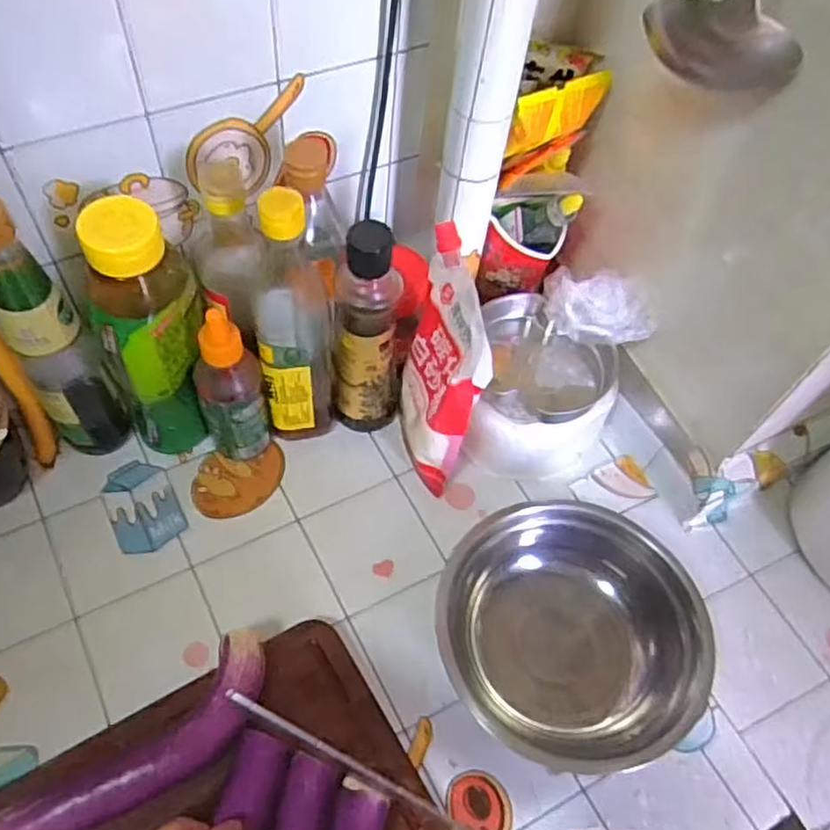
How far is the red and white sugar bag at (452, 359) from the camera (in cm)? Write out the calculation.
Edge pixels: (452, 222), (434, 495)
True size: about 22.7 cm
Size in the image = sqrt((452 - 434)^2 + (495 - 222)^2) = 274 px
Focal length: about 700 px
Depth = focal length * true size / size in the image = 700 * 22.7 / 274 = 58.0 cm
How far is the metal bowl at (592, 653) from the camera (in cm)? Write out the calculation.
Edge pixels: (437, 641), (715, 641)
True size: about 22.1 cm
Size in the image = 715 - 437 = 278 px
Depth = focal length * true size / size in the image = 700 * 22.1 / 278 = 55.6 cm
